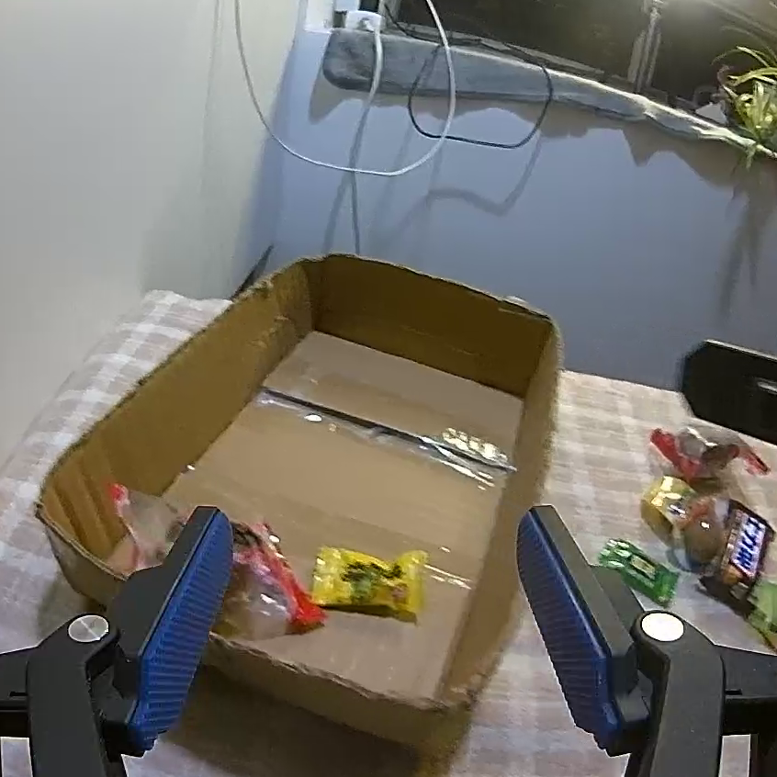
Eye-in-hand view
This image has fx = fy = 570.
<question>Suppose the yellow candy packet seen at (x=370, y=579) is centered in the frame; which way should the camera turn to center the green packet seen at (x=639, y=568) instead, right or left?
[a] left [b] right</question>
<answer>b</answer>
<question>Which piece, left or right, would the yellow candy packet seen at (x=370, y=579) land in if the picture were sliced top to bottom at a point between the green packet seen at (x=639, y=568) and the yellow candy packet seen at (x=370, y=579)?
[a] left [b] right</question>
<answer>a</answer>
